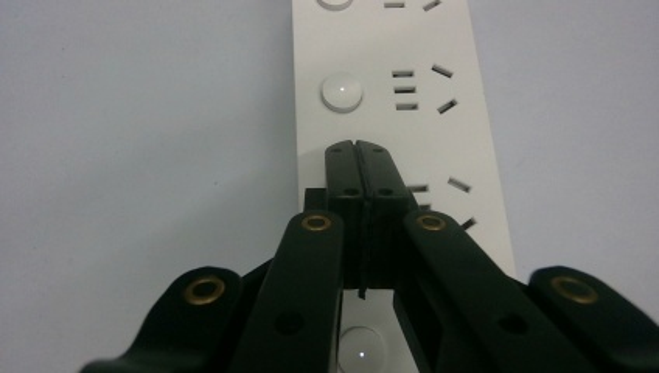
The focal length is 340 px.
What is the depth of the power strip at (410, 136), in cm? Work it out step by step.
True size ≈ 6.8 cm
Opposite edges: (297, 141), (489, 134)
Size in pixels = √((489 - 297)² + (141 - 134)²) = 192 px
Distance from the camera = focal length × true size / size in pixels = 340 × 6.8 / 192 = 12.0 cm
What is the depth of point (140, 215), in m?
0.140
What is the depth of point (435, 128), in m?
0.118
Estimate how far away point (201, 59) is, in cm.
15.9
